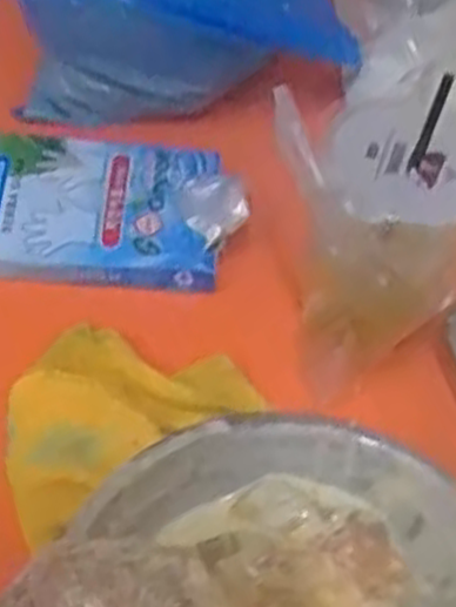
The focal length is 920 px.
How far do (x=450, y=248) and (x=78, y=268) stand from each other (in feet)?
0.804

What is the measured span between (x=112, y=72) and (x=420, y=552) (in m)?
0.390

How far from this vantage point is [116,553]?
1.194 ft

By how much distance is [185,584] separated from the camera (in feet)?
1.232

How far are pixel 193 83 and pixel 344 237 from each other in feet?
0.827

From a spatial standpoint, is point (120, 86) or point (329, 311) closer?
point (329, 311)

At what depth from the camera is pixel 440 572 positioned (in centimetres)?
49.1

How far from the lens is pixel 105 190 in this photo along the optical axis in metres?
0.633

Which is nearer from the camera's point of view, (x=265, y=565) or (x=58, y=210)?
(x=265, y=565)

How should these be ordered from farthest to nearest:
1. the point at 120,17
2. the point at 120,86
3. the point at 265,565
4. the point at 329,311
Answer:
the point at 120,86, the point at 120,17, the point at 329,311, the point at 265,565

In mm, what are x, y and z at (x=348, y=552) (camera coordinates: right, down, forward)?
(63, 130, 482)

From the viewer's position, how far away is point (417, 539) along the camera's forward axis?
0.499 metres

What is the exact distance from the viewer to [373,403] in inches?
23.38

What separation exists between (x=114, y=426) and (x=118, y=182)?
190mm

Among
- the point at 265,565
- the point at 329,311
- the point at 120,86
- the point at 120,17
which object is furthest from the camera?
the point at 120,86

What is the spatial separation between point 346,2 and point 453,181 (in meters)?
0.311

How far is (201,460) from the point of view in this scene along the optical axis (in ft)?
1.600

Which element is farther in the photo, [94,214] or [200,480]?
[94,214]

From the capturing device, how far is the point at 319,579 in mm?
475

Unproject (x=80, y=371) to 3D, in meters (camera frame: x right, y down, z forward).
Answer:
(-0.089, 0.041, 0.546)

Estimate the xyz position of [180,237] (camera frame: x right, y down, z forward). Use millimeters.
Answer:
(-32, -44, 618)

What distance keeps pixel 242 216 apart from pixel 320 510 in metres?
0.215

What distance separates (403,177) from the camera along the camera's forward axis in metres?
0.489
